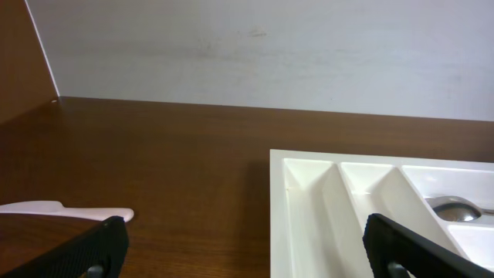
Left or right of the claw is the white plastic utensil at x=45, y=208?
left

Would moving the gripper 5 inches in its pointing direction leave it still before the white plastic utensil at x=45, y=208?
yes

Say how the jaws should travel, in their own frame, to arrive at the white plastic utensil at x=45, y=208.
left 10.3 inches, then down 5.8 inches, then forward 7.0 inches

